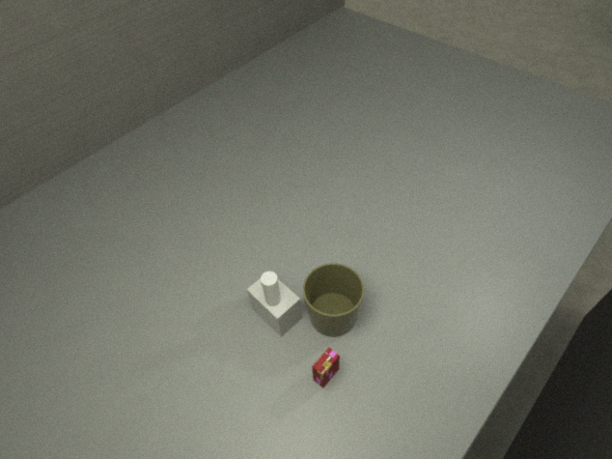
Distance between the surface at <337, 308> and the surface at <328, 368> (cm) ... 13.5
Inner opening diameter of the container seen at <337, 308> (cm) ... 9.1
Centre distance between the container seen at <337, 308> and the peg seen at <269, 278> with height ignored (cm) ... 9.7
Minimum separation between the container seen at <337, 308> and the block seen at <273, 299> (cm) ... 0.6
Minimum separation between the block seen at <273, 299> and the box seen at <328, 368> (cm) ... 8.6
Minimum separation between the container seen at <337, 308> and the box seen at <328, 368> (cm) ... 3.7
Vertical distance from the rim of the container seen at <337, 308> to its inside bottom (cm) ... 8.1
